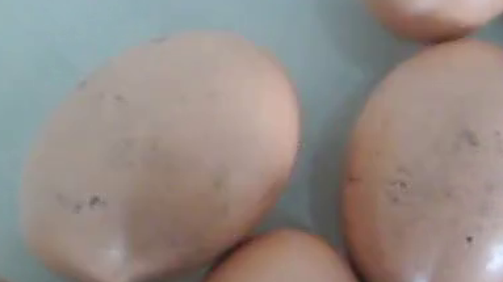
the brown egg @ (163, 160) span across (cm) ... 3.8
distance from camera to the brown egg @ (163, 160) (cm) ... 10.8
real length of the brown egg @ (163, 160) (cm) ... 5.3
